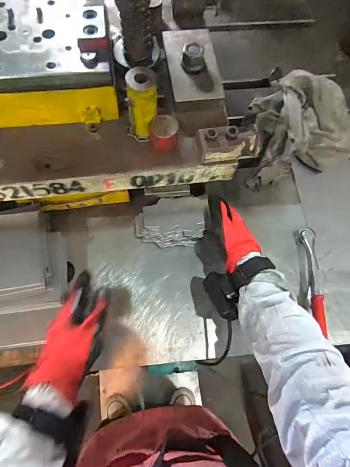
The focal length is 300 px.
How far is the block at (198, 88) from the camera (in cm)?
49.4
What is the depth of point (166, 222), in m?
0.489
